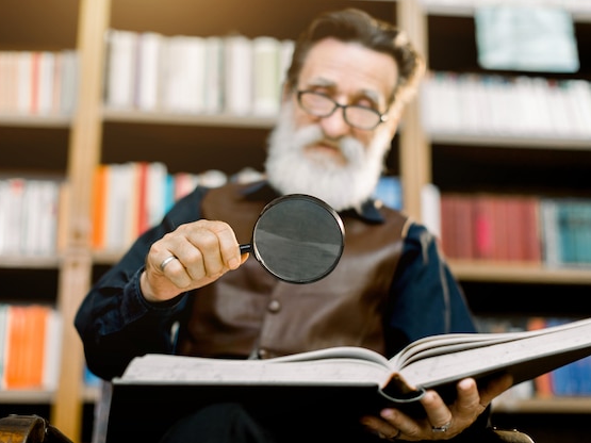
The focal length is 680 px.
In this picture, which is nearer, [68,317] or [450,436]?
[450,436]

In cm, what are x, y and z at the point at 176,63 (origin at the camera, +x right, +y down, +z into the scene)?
(-33, -43, 188)

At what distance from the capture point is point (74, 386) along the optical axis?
168 cm

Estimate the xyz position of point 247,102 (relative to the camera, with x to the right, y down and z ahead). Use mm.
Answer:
(-132, -328, 1887)

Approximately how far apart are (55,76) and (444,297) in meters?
1.24

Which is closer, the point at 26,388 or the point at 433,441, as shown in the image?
the point at 433,441

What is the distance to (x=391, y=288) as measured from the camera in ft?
4.22

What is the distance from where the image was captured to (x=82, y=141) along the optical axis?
5.90 ft

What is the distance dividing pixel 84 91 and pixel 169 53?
0.25 metres

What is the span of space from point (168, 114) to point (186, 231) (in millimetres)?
1148

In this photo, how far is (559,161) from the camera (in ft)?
6.88

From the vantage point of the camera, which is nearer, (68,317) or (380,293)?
(380,293)

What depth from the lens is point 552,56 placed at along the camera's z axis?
1957 millimetres

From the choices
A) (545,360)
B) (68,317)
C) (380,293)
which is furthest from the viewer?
(68,317)

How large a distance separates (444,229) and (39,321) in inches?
43.2

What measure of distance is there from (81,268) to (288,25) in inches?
37.5

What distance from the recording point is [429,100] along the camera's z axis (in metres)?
1.93

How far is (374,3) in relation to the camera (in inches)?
77.8

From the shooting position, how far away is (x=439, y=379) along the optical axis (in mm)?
688

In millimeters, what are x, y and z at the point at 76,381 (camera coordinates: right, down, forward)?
(-538, 393, 1680)

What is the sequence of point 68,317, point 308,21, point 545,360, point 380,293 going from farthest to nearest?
point 308,21
point 68,317
point 380,293
point 545,360

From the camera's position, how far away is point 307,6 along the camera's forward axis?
6.57ft

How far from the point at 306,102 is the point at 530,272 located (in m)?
0.85
